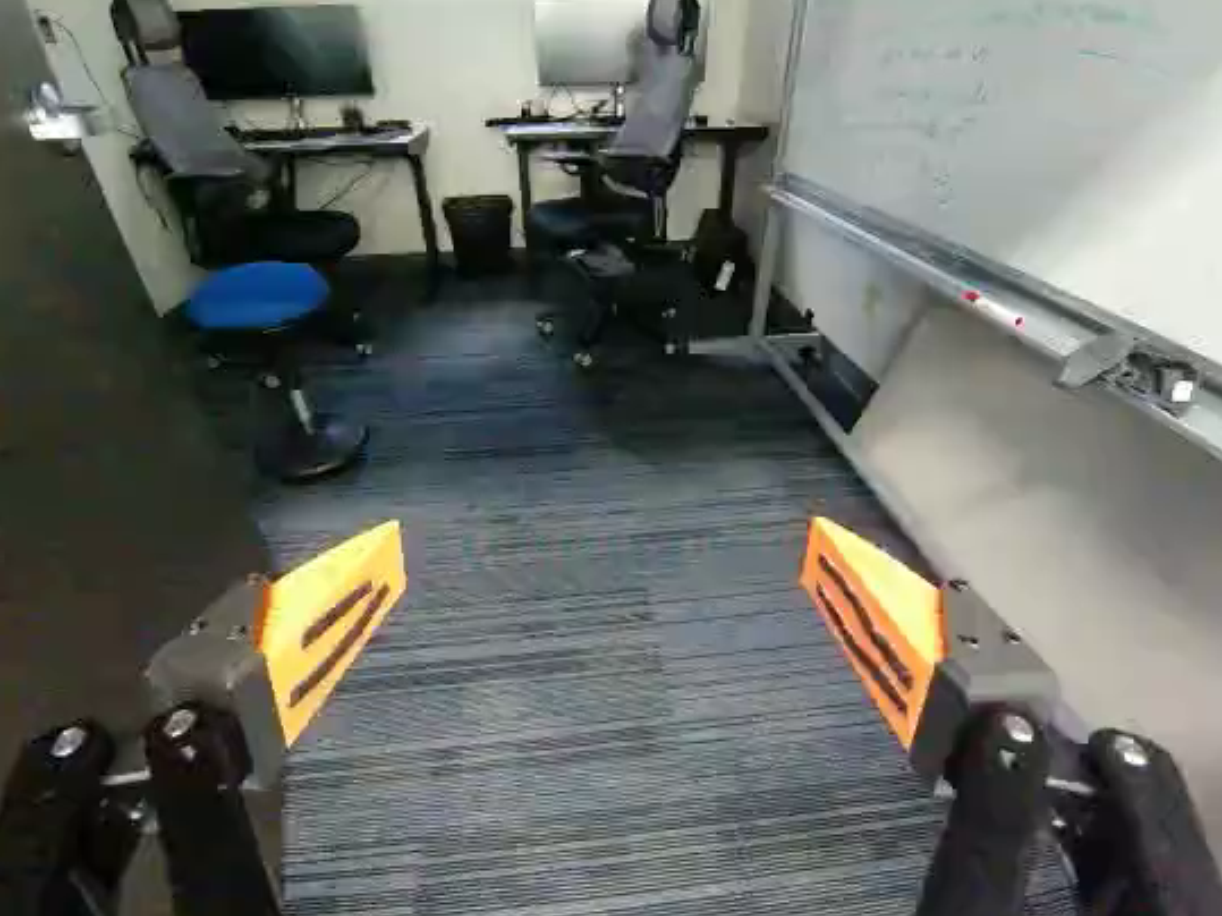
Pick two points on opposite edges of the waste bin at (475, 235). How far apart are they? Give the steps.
True size ≈ 31.0 cm
Edges: (452, 235), (508, 235)
Size in the image = 508 − 452 = 56 px
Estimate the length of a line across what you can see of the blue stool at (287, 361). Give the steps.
True size ≈ 60.3 cm
Edges: (241, 265), (340, 470)
Size in the image = √((340 − 241)² + (470 − 265)²) = 228 px
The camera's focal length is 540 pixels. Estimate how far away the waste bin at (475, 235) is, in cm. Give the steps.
Distance = focal length × true size ÷ size in the image = 540 × 31.0 ÷ 56 = 298.9 cm
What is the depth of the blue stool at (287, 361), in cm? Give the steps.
Distance = focal length × true size ÷ size in the image = 540 × 60.3 ÷ 228 = 142.8 cm
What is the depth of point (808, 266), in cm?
227.9
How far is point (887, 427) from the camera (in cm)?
149.0
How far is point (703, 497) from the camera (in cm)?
150.7
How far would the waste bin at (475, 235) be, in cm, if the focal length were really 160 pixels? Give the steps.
Distance = focal length × true size ÷ size in the image = 160 × 31.0 ÷ 56 = 88.6 cm
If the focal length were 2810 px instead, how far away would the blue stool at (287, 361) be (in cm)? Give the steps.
Distance = focal length × true size ÷ size in the image = 2810 × 60.3 ÷ 228 = 743.2 cm
